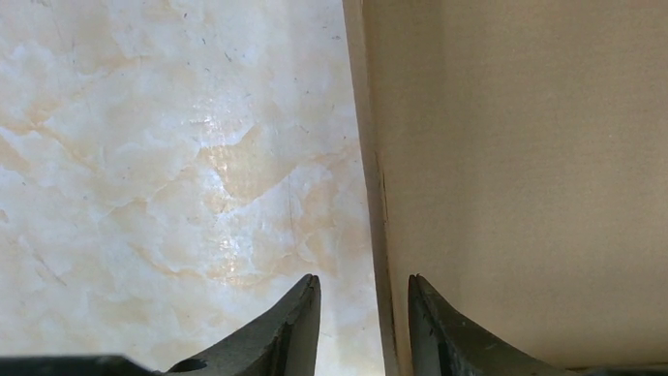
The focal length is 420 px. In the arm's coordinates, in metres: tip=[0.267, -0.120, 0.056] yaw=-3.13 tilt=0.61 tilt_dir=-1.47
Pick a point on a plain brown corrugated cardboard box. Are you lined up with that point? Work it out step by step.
Plain brown corrugated cardboard box: pixel (562, 116)
Going straight down, the gripper lands at: (369, 250)
Offset right in the picture ≈ 0.079 m
Offset up in the picture ≈ 0.059 m
Picture right, in the arm's axes = (cos(yaw), sin(yaw)) = (cos(-3.13), sin(-3.13)) = (-1.000, -0.012)
Picture up, in the arm's axes = (-sin(yaw), cos(yaw)) = (0.012, -1.000)
Move = offset right × picture right + offset up × picture up = 0.079 × (-1.000, -0.012) + 0.059 × (0.012, -1.000) = (-0.078, -0.060) m
Target = tip + move = (0.267, -0.120) + (-0.078, -0.060) = (0.189, -0.180) m
Distance to move = √((-0.078)² + (-0.060)²) = 0.098 m
Lined up (within 0.02 m)? 0.098 ≥ 0.02, so no
